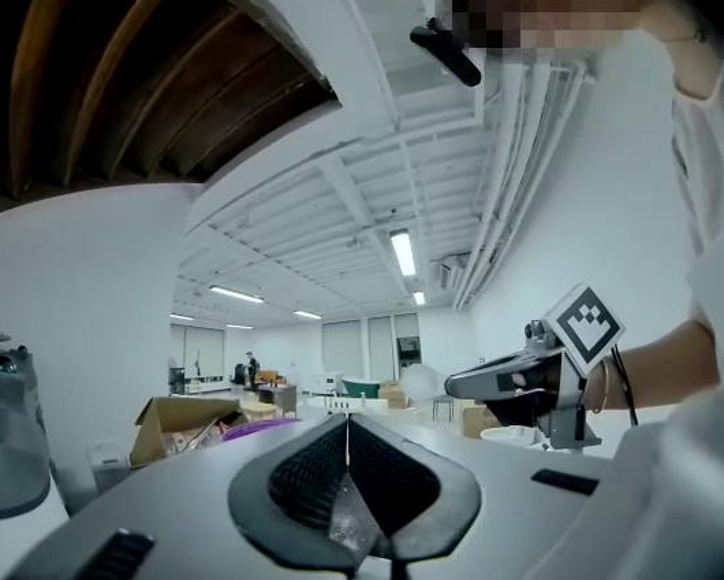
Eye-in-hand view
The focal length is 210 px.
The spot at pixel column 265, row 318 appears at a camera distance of 459.2 cm.
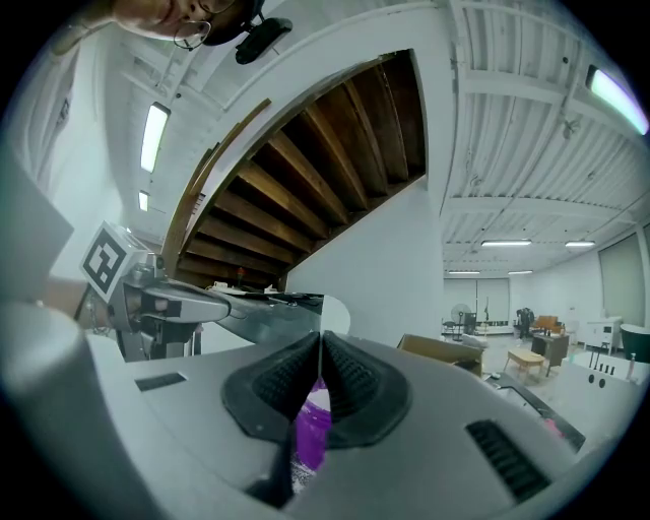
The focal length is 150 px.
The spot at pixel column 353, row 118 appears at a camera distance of 78.4 cm.
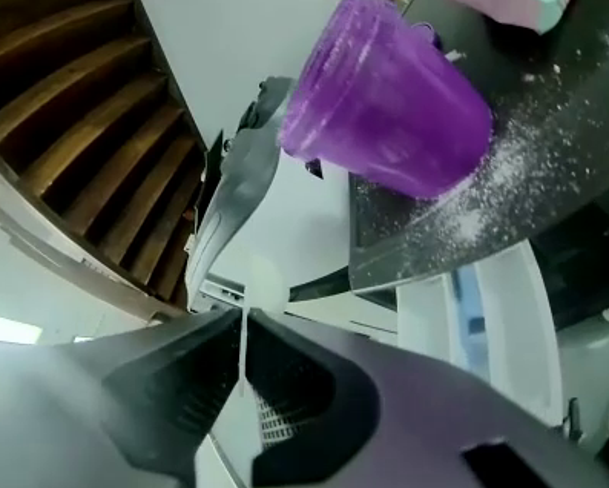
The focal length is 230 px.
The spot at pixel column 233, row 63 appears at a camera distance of 113.8 cm.
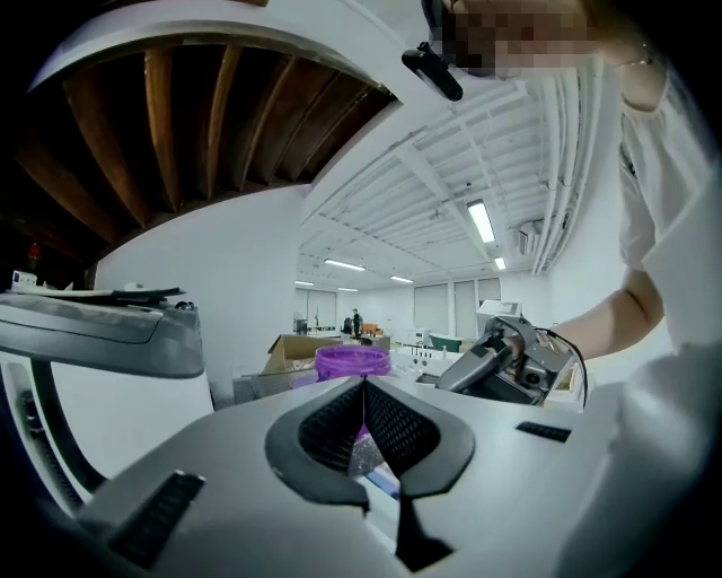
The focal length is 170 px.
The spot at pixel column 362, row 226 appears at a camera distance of 288.4 cm.
